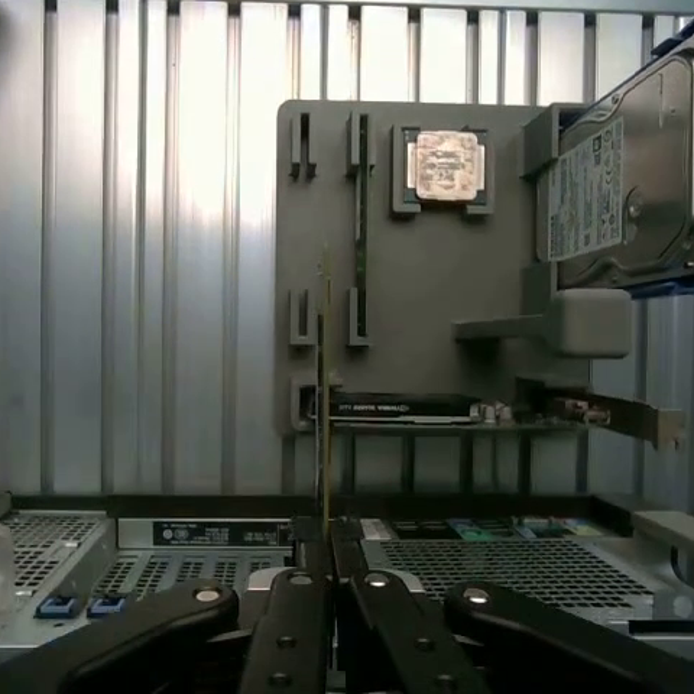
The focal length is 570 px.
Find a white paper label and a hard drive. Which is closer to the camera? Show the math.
White paper label: at (584, 177), depth ~ 30.8 cm
Hard drive: at (626, 188), depth ~ 27.1 cm
Comparison: 27.1 < 30.8
Closer to the camera: hard drive
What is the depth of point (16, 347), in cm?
36.9
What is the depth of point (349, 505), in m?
0.361
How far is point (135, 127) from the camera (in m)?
0.371
